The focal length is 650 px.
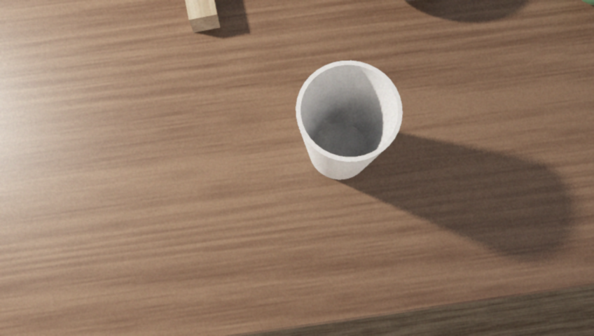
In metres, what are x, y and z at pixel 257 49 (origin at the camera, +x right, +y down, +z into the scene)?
(-0.034, -0.102, 0.560)

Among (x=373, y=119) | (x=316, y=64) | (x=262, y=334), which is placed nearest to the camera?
(x=373, y=119)

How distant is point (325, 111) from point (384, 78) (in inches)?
3.05

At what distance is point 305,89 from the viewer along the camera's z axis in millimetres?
444

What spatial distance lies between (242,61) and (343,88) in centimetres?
11.5

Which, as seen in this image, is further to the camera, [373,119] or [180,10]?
[180,10]

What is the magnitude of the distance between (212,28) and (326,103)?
136mm

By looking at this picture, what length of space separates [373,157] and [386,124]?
0.147 feet

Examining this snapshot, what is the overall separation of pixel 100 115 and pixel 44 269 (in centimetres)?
13.2

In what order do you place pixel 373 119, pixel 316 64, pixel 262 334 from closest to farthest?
1. pixel 373 119
2. pixel 316 64
3. pixel 262 334

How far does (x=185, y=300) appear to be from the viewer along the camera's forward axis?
51.0 cm

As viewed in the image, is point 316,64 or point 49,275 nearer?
point 49,275

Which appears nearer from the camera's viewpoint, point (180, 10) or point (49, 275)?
point (49, 275)

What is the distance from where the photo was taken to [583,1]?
55.9 cm

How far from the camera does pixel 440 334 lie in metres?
1.104

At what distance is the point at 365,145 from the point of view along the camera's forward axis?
53.6cm

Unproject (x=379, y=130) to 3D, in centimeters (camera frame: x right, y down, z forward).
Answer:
(6.2, -2.8, 49.3)

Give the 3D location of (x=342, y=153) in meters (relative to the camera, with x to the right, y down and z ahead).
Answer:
(0.038, -0.012, 0.534)

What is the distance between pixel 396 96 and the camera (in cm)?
44.3

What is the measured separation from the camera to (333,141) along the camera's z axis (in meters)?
0.537

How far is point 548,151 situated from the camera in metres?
0.539

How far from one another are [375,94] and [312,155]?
63mm

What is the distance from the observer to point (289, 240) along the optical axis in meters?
0.521
